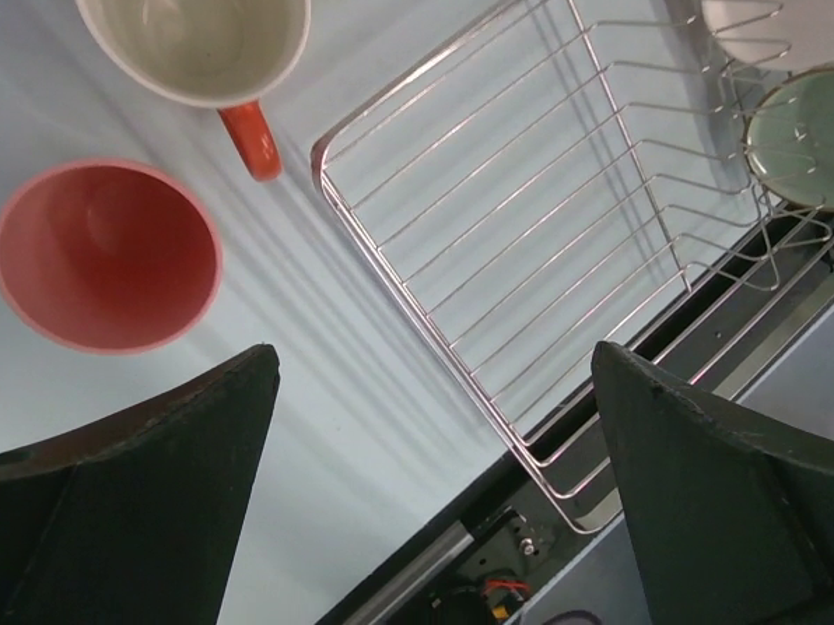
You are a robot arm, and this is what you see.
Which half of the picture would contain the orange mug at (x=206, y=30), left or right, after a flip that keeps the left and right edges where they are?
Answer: left
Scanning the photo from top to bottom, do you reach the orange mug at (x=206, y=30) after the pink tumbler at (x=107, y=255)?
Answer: no
